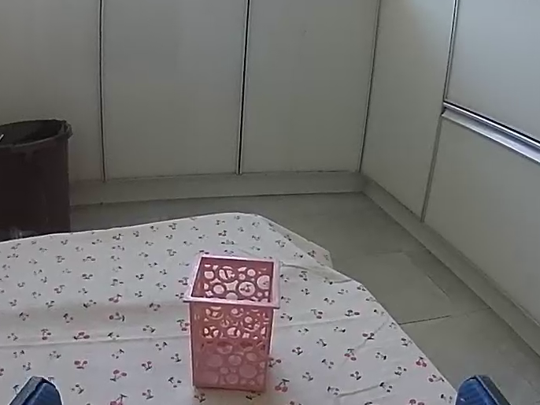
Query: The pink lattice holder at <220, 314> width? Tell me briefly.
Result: Best guess: 0.068 m.
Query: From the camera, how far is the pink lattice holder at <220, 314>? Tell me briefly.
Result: The camera is 0.392 m from the pink lattice holder at <220, 314>.
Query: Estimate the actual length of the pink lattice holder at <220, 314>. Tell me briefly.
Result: That's around 0.122 m.
